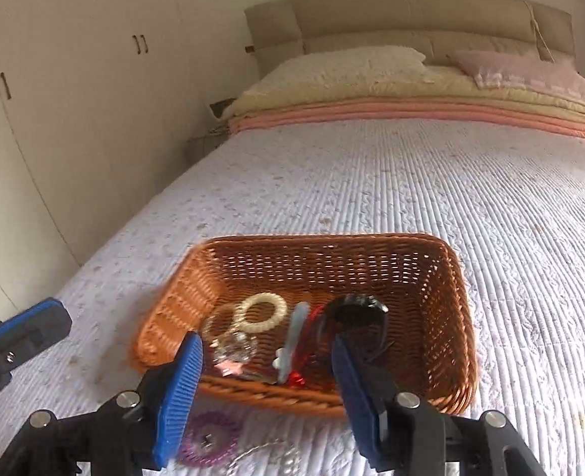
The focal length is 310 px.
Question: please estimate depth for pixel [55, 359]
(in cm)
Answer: 31.3 cm

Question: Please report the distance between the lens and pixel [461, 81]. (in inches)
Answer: 34.4 in

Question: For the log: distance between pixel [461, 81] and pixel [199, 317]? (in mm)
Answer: 1098 mm

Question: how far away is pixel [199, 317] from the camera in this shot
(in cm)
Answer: 32.2 cm

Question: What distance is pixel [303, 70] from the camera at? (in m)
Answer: 1.106 m

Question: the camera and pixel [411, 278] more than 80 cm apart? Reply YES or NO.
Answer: NO

